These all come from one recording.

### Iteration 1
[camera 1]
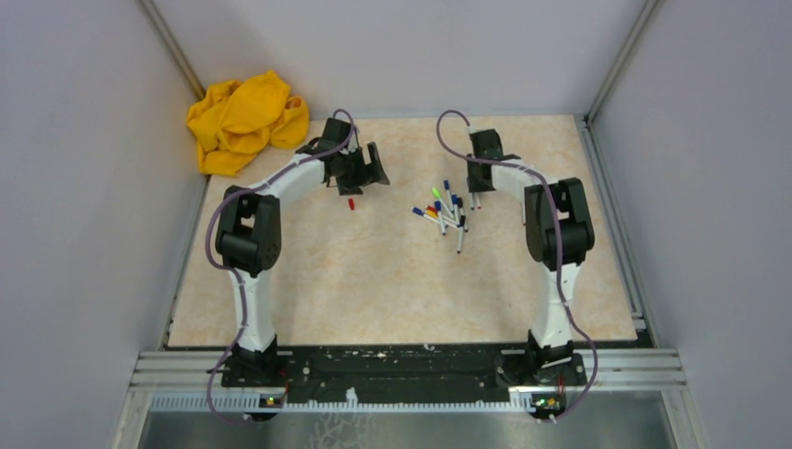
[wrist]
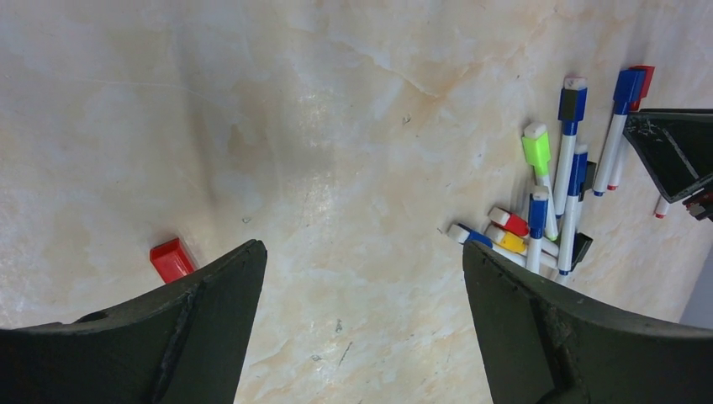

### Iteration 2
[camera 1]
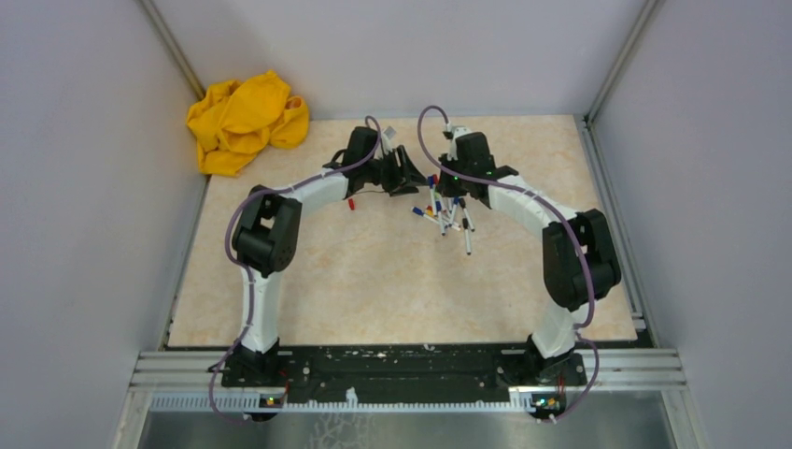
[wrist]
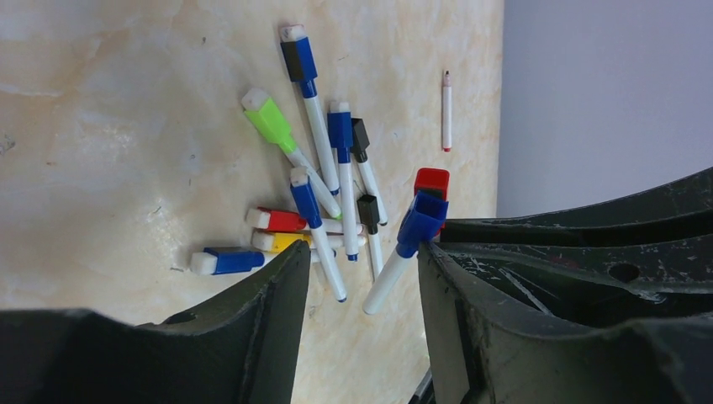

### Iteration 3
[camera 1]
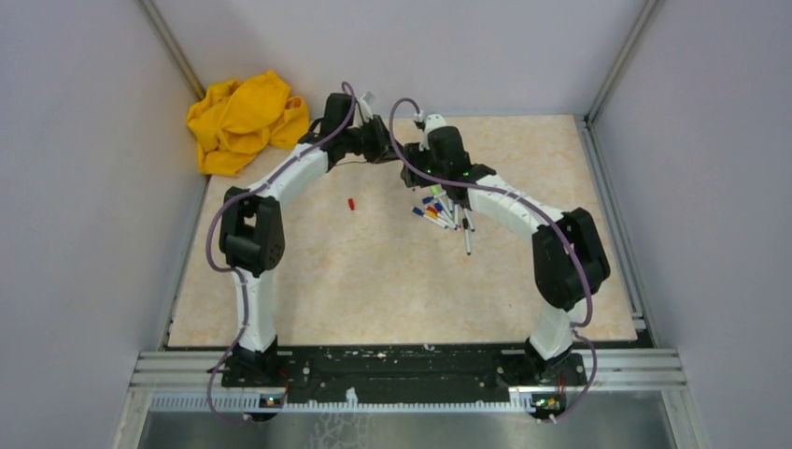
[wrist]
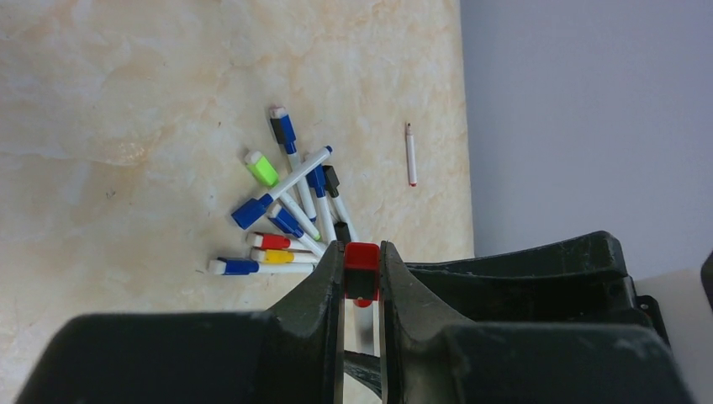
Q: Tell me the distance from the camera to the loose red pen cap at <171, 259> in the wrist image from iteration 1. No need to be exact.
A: Looking through the camera, the loose red pen cap at <171, 259> in the wrist image from iteration 1 is about 6 in away.
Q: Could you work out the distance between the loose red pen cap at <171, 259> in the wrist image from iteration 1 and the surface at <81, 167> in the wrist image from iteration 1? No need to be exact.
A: distance from the loose red pen cap at <171, 259> in the wrist image from iteration 1 to the surface at <81, 167> in the wrist image from iteration 1 is roughly 2 in
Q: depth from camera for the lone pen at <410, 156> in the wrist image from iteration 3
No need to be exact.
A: The lone pen at <410, 156> in the wrist image from iteration 3 sits 19 in from the camera.
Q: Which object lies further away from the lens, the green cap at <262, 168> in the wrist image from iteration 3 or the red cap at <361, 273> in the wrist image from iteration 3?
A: Of the pair the green cap at <262, 168> in the wrist image from iteration 3 and the red cap at <361, 273> in the wrist image from iteration 3, the one farther out is the green cap.
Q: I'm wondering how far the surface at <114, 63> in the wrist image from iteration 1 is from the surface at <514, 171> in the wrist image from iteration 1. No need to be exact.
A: As the crow flies, the surface at <514, 171> in the wrist image from iteration 1 to the surface at <114, 63> in the wrist image from iteration 1 is 9 in.
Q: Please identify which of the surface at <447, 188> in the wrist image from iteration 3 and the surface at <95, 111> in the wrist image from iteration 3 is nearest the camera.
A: In the comparison between the surface at <447, 188> in the wrist image from iteration 3 and the surface at <95, 111> in the wrist image from iteration 3, the closer to the camera is the surface at <95, 111> in the wrist image from iteration 3.
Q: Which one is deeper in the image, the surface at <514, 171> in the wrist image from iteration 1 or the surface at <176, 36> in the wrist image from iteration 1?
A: Of the pair the surface at <176, 36> in the wrist image from iteration 1 and the surface at <514, 171> in the wrist image from iteration 1, the one farther out is the surface at <514, 171> in the wrist image from iteration 1.
